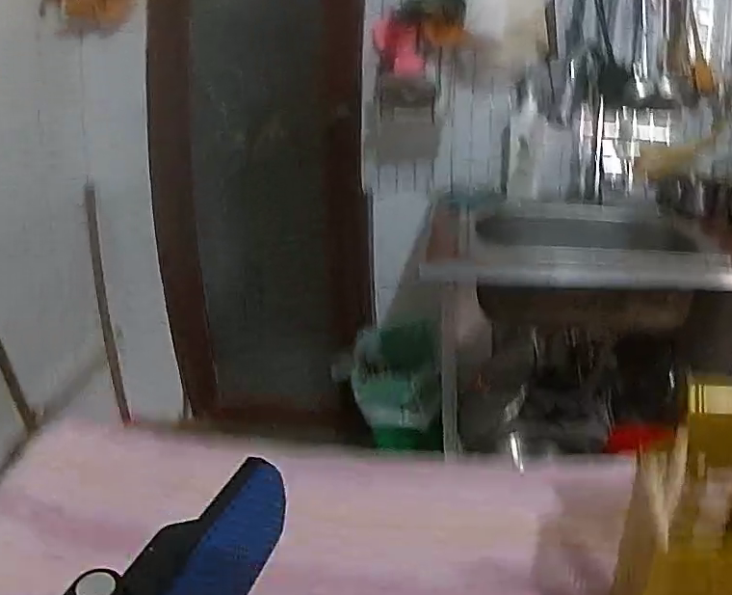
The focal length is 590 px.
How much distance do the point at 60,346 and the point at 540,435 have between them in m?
1.328

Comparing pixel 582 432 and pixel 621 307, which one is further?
pixel 582 432

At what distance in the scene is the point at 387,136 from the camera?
1.480 metres

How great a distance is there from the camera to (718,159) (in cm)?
132.1

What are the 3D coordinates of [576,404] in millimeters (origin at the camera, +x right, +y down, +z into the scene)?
(512, 267, 1386)

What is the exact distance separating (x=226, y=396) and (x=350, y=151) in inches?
34.23

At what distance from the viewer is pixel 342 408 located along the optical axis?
1.809 meters

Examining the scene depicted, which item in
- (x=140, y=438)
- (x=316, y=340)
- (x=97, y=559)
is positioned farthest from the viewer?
(x=316, y=340)

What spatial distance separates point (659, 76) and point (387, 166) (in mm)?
717

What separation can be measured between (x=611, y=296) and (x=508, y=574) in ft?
2.559

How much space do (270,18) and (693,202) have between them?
118.9cm

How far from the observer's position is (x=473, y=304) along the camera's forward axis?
128.2cm

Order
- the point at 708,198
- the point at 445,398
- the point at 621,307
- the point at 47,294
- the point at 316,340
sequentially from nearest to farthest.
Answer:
the point at 621,307
the point at 445,398
the point at 708,198
the point at 47,294
the point at 316,340

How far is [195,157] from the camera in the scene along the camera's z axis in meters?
1.605

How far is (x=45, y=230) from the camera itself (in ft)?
4.858

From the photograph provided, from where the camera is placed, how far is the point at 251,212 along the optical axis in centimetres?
163.9

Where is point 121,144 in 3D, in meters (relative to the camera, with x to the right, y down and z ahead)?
(-0.739, -0.431, 1.611)

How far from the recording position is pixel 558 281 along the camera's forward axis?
36.97 inches

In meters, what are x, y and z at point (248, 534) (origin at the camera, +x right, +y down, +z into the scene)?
(-0.023, 0.042, 0.101)

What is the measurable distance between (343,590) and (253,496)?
0.295 metres

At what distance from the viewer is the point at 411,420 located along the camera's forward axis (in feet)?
4.173

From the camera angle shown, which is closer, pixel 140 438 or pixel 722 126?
pixel 140 438

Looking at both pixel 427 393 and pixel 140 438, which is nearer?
pixel 140 438
